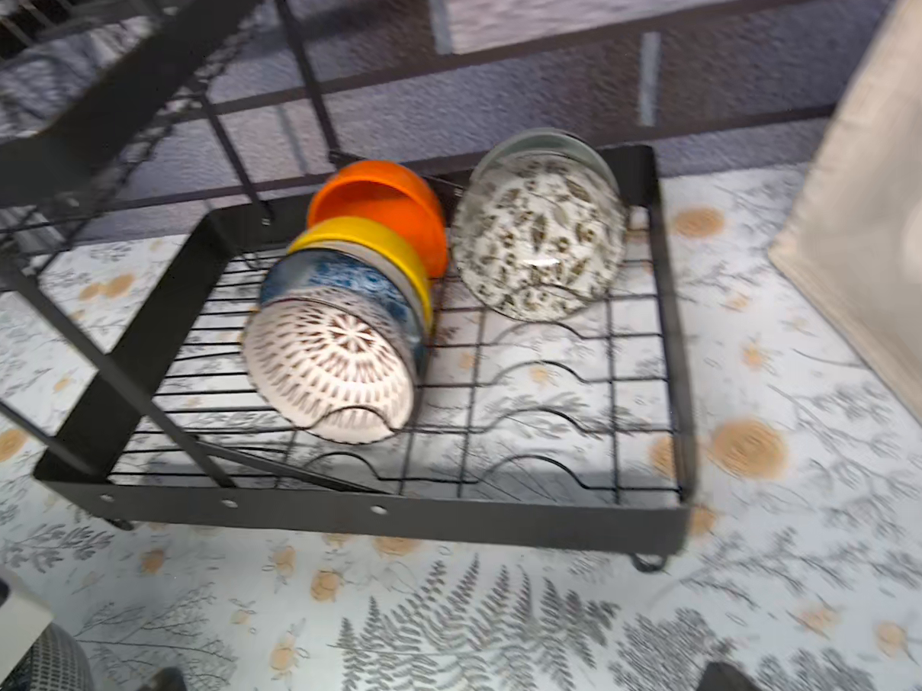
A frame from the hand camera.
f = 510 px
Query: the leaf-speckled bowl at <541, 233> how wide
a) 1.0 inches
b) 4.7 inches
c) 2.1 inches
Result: b) 4.7 inches
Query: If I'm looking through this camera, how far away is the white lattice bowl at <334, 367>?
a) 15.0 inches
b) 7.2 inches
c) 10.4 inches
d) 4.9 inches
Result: a) 15.0 inches
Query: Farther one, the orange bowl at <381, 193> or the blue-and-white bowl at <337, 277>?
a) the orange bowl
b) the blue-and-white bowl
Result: a) the orange bowl
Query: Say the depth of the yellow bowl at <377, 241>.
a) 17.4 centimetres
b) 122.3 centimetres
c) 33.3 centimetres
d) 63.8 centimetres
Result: c) 33.3 centimetres
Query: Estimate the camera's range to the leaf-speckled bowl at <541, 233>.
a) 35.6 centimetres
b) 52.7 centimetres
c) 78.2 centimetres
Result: a) 35.6 centimetres
